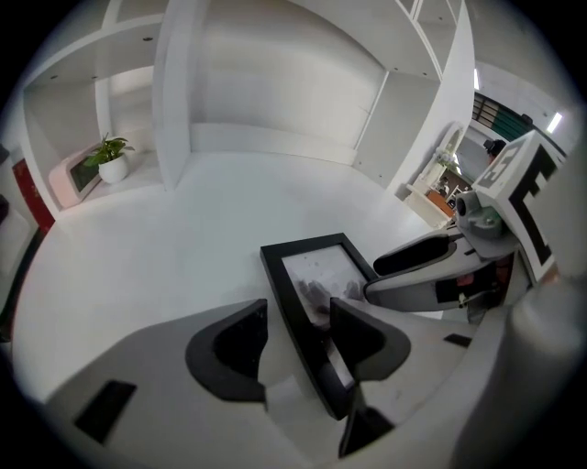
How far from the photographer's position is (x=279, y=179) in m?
0.27

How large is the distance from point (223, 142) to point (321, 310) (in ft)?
1.49

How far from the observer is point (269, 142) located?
39.1 centimetres

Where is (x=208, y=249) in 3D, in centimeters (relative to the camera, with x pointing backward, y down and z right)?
(-12.3, 1.6, -8.7)

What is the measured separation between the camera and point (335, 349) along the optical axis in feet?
0.27

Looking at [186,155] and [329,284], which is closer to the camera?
[329,284]

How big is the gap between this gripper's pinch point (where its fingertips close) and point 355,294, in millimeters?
51

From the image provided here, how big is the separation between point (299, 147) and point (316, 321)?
0.52 meters

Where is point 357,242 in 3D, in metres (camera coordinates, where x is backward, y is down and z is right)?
(-0.194, 0.013, 0.090)

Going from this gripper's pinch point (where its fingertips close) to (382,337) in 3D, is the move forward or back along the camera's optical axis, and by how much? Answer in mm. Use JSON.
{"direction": "back", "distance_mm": 60}

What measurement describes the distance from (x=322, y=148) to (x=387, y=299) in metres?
0.56

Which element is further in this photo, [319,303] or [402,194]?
[402,194]

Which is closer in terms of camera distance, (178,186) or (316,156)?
(178,186)

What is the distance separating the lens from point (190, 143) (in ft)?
0.91

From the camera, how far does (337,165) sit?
53.1 centimetres

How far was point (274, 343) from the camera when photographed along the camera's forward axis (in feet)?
0.28

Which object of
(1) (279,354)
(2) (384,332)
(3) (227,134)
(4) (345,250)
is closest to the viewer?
(2) (384,332)

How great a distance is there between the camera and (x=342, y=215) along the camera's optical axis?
0.24 metres

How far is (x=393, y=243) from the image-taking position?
224 mm

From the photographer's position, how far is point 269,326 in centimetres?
9.2

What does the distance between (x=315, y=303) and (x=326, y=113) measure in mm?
617

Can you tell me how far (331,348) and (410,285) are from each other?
74 millimetres

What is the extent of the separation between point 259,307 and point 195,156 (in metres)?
0.39

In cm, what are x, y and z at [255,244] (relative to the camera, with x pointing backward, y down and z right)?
(-14.4, 1.1, -4.4)

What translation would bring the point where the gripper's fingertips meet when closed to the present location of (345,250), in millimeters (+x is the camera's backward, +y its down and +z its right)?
(-52, -33, 51)

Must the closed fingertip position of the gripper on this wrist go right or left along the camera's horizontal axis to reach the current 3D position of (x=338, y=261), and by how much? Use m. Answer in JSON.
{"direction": "right", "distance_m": 0.039}

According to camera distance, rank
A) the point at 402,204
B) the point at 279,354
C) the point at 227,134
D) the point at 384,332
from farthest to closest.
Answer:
1. the point at 402,204
2. the point at 227,134
3. the point at 279,354
4. the point at 384,332
